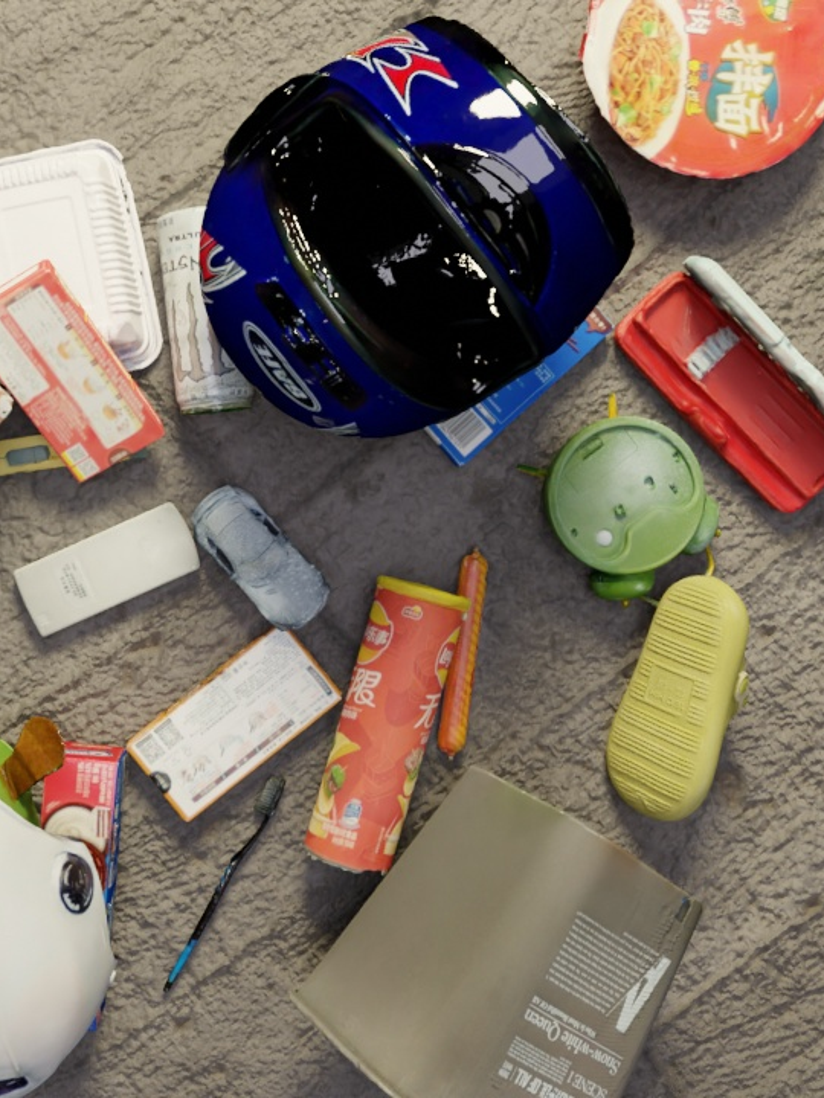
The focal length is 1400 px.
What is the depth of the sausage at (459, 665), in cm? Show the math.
Edge pixels: (477, 548), (450, 757)
Actual size across the line of sight ≈ 16.1 cm
Size in pixels = √((477 - 450)² + (757 - 548)²) = 211 px
Depth = focal length · actual size / size in pixels = 1400 · 16.1 / 211 = 106.8 cm
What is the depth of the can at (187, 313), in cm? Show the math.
Edge pixels: (188, 208), (217, 413)
Actual size across the line of sight ≈ 15.2 cm
Size in pixels = √((217 - 188)² + (413 - 208)²) = 207 px
Depth = focal length · actual size / size in pixels = 1400 · 15.2 / 207 = 102.8 cm
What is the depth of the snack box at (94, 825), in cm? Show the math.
Edge pixels: (119, 746), (110, 923)
Actual size across the line of sight ≈ 13.3 cm
Size in pixels = √((119 - 110)² + (923 - 746)²) = 177 px
Depth = focal length · actual size / size in pixels = 1400 · 13.3 / 177 = 105.2 cm
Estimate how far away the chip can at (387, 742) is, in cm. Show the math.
Edge pixels: (425, 585), (345, 869)
Actual size across the line of sight ≈ 22.0 cm
Size in pixels = √((425 - 345)² + (869 - 585)²) = 295 px
Depth = focal length · actual size / size in pixels = 1400 · 22.0 / 295 = 104.4 cm
